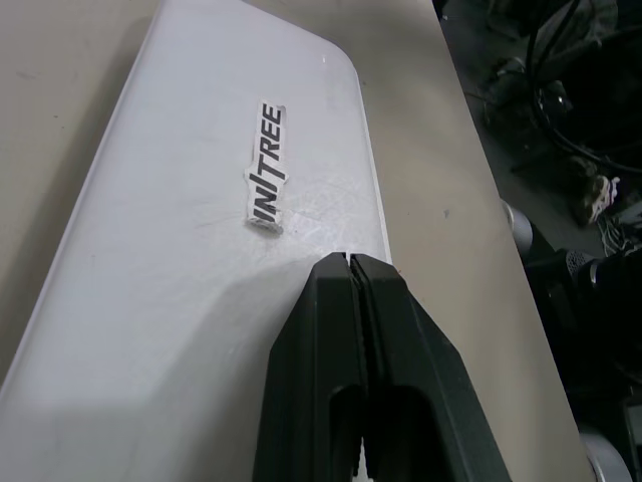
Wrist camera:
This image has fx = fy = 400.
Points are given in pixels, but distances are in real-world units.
[INFO] spatial distance point (289, 37) to point (158, 43): 0.05 m
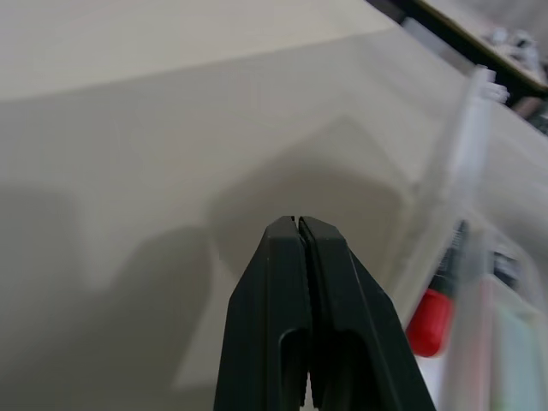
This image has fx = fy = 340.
[INFO] spatial distance point (464, 251) to point (239, 288): 0.18 m
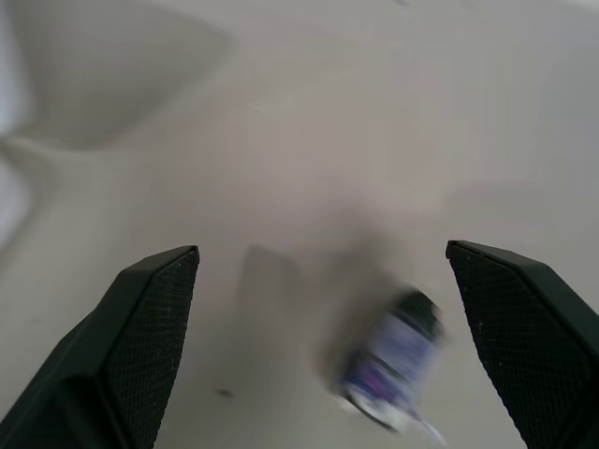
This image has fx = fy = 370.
[INFO] spatial distance point (151, 264) to point (301, 253): 0.06 m
